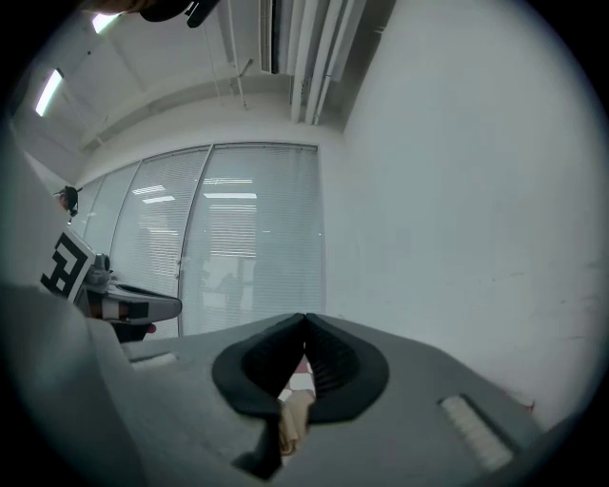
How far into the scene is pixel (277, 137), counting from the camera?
123.8 cm.

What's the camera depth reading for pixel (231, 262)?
96.0 cm.

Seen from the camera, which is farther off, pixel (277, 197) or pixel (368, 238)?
Pixel (277, 197).

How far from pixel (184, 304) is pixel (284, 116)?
209.6 cm.

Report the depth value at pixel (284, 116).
132.7 cm.

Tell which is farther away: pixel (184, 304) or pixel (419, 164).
Pixel (184, 304).

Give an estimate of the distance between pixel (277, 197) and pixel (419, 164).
95.1 cm.

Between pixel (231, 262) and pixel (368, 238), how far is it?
96.0 cm.

